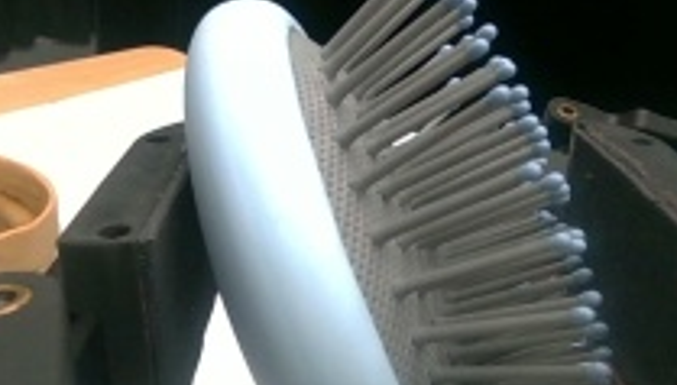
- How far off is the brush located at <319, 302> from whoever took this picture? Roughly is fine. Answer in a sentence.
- The brush located at <319, 302> is at a depth of 84 millimeters.
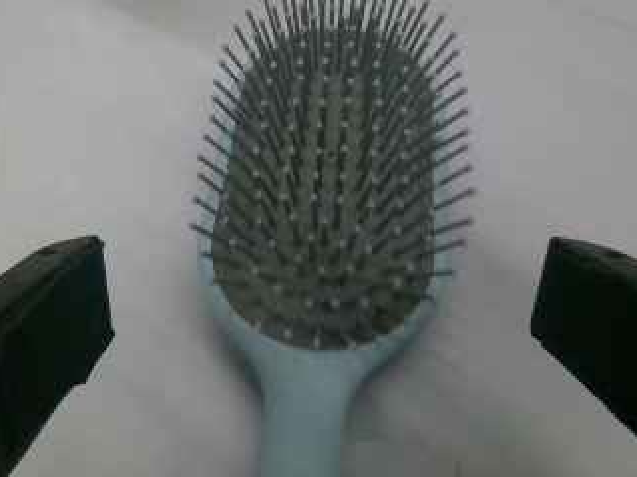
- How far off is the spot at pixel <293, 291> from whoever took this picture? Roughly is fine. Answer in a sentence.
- The spot at pixel <293, 291> is at a depth of 114 millimeters.
